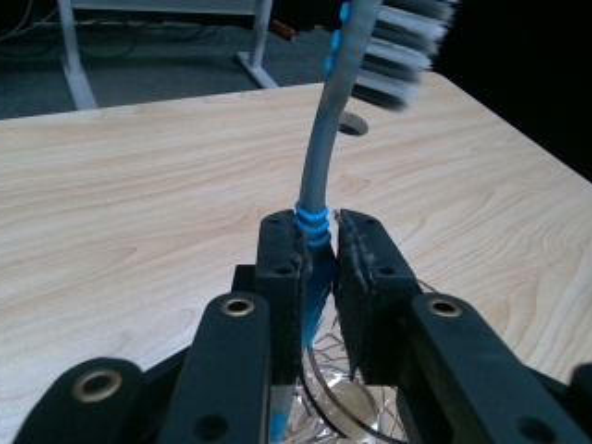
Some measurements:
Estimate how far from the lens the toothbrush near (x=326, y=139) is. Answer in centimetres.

9.0 centimetres

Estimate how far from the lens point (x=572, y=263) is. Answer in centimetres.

39.2 centimetres

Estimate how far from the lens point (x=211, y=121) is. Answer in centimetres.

40.4 centimetres

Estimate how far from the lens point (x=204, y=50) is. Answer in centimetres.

193.0 centimetres

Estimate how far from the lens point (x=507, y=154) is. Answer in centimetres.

50.9 centimetres

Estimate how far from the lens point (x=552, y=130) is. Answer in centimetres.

70.7 centimetres

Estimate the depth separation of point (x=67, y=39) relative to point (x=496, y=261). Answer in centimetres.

102.9 centimetres

